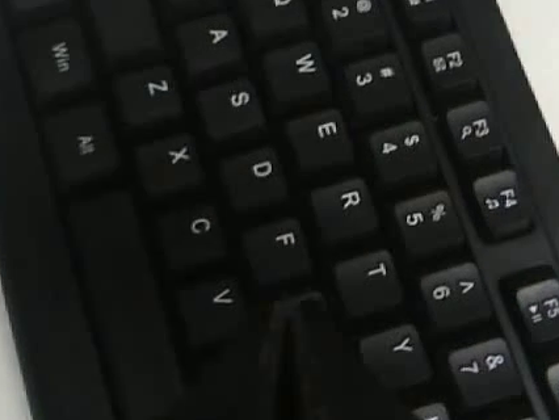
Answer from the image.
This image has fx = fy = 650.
Prompt: If you measured from the camera, would the point at (525, 260) or the point at (243, 345) be closer?
Response: The point at (243, 345).

Prompt: What distance separates the point at (222, 99) from the point at (180, 360)?
Response: ~6.4 centimetres.

Prompt: How far away from the viewer does the point at (543, 62) sit?
Response: ~18.7 centimetres.

